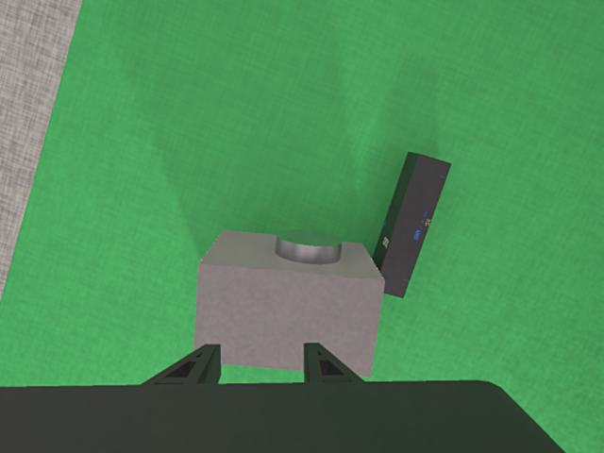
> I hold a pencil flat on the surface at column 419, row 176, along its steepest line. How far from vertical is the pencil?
roughly 89°
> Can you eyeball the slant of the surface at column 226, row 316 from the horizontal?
roughly 0°
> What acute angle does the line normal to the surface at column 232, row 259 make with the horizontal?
roughly 0°
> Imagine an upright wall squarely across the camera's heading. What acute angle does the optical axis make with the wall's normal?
roughly 78°
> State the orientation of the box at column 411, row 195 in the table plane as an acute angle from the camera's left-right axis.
roughly 74°
